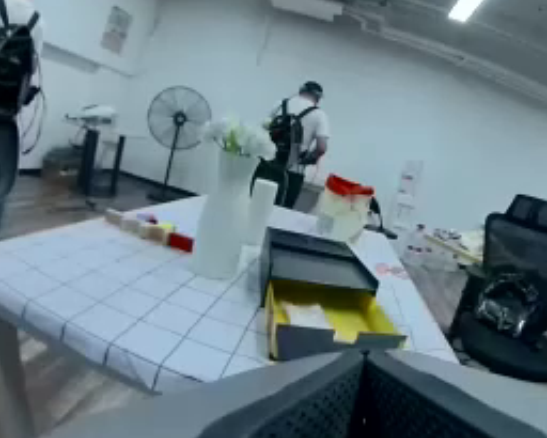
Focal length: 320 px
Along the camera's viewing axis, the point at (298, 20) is 4.0 m out.
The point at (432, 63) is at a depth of 3.6 m.
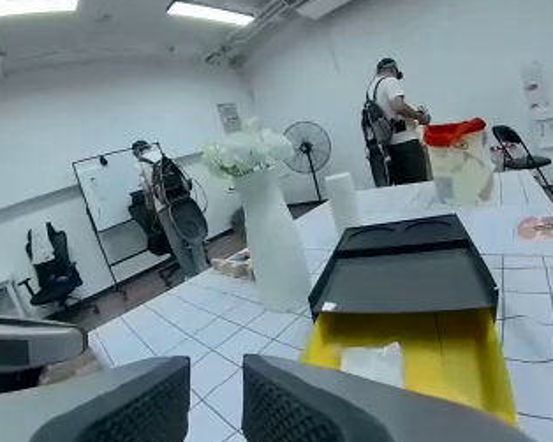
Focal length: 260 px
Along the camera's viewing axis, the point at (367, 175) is 3.9 m out.
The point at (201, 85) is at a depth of 4.1 m.
